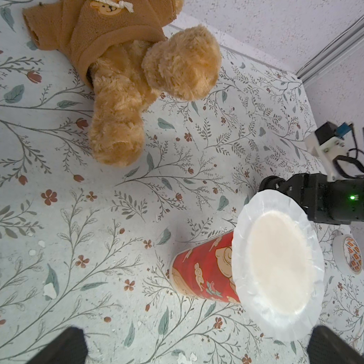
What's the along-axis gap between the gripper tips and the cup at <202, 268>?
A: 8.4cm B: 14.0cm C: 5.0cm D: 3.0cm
B
